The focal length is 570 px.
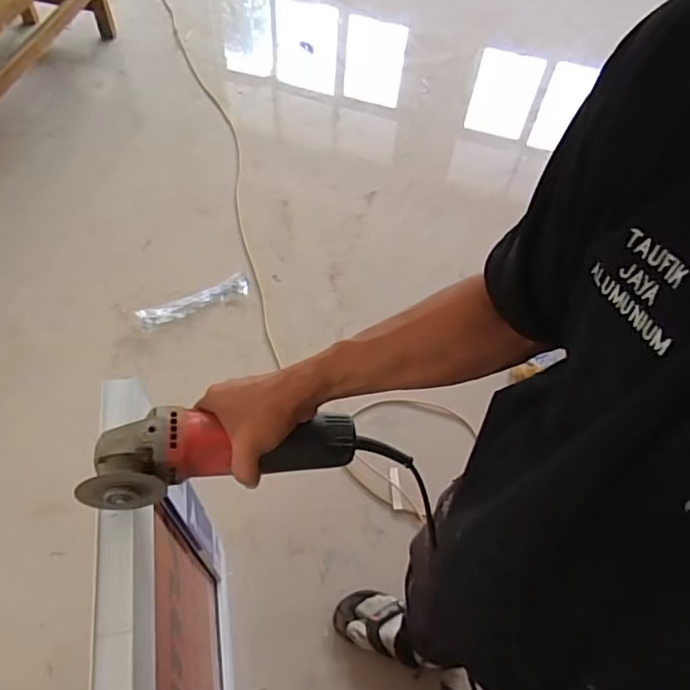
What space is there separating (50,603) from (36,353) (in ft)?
2.412

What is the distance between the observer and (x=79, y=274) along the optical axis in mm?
1744

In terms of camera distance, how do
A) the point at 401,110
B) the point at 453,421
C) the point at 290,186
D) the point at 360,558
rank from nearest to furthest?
the point at 453,421 < the point at 360,558 < the point at 290,186 < the point at 401,110

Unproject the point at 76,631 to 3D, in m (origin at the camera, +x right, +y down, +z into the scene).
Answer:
(-0.563, 0.601, 1.188)

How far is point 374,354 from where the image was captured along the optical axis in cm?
50.9

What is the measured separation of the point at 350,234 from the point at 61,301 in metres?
0.920

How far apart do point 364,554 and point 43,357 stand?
3.555 ft

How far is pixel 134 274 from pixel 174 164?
0.507m

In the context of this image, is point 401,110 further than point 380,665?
Yes

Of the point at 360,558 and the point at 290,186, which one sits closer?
the point at 360,558

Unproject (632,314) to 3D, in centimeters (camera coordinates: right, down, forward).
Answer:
(12.9, -1.4, 25.4)

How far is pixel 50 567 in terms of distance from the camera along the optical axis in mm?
1255

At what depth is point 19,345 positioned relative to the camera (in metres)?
1.637

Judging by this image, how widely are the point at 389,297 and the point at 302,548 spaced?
77.7 centimetres

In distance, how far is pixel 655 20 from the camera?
0.266 meters

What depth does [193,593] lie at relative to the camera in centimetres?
116.8

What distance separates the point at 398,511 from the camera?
136.1 centimetres

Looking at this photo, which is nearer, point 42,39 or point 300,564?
point 300,564

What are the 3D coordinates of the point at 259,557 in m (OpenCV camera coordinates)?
(-0.196, 0.486, 1.295)

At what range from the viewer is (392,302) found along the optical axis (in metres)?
1.710

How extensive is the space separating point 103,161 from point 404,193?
106.6 cm

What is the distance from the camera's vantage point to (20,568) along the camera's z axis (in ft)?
4.086

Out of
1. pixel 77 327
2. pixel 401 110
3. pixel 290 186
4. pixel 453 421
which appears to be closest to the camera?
pixel 453 421
